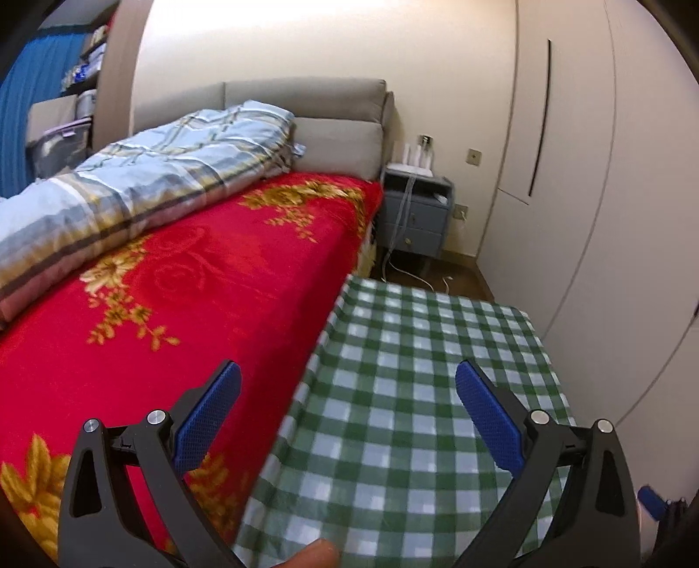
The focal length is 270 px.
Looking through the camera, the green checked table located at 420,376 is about 0.40 m away.
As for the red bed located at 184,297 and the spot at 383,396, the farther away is the spot at 383,396.
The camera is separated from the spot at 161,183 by 0.44 m.
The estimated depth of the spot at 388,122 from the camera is 1.18 m.
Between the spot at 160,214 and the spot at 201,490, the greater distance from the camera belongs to the spot at 160,214.
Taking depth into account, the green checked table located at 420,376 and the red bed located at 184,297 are 0.36 m apart.
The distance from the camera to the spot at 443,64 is 1.05 m.
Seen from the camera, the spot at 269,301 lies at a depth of 0.32 m.
